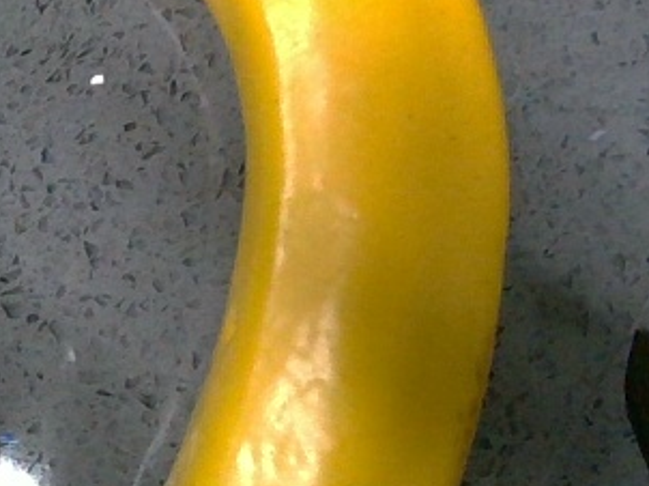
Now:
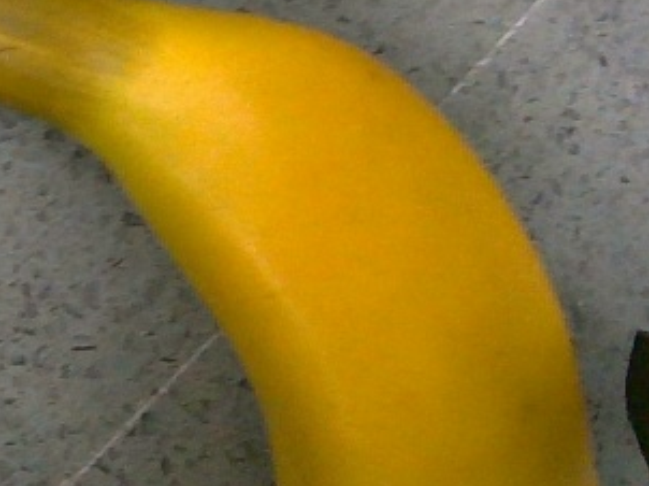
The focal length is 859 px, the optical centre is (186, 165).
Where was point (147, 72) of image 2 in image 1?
out of view
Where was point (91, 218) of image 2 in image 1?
out of view
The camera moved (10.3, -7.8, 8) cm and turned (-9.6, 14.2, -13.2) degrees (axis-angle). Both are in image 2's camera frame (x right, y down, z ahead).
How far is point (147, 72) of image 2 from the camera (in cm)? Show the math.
In image 1: out of view, so can't triangulate
Estimated depth ≈ 9.3 cm
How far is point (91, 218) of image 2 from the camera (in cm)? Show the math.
In image 1: out of view, so can't triangulate
Estimated depth ≈ 11.4 cm
